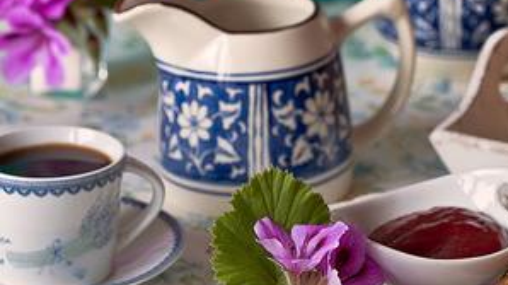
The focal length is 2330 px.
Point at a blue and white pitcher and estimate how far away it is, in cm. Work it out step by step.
Position in the image: (258, 87)
Opposite edges: (162, 84), (408, 91)
Apparent span = sqrt((408 - 162)**2 + (91 - 84)**2) = 246 px
True span ~ 12.3 cm
Distance = focal length * true span / apparent span = 2330 * 12.3 / 246 = 116.5 cm
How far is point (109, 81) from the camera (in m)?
1.38
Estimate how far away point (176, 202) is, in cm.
119.1
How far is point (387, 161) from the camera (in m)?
1.27
